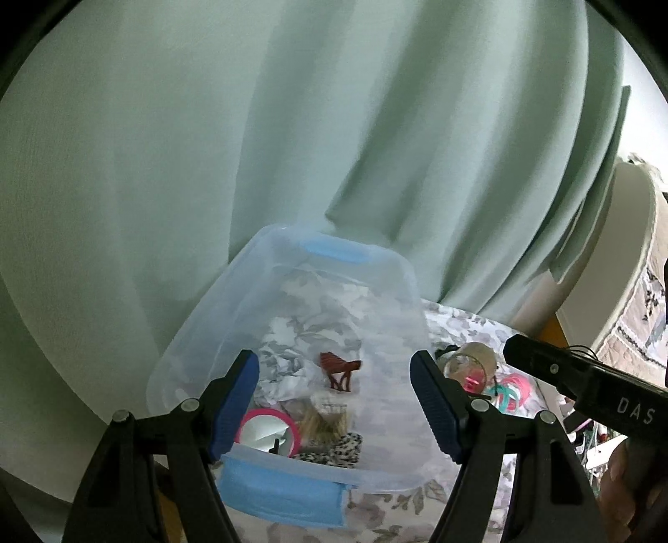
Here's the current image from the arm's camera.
**In this image, which is closer: point x=284, y=279 or the brown clip located at x=339, y=370?**
the brown clip located at x=339, y=370

**From this vantage point, how far off is point x=261, y=112? (in inches)**
11.4 in

**How far away does point x=509, y=353 sit from the point where this was shot? (in inches)**
4.7 in

**Need to know if point x=201, y=412 is further from the camera than point x=243, y=317. Write 1 for yes and 0 for no.**
0

**Range to point x=471, y=294? (in inches)**
20.0 in

**How far is point x=195, y=411 from me, looking through this camera? (in inches)**
2.7 in

**How far does the brown clip located at x=339, y=370 sit from point x=509, y=353? (in inches)**
9.7 in

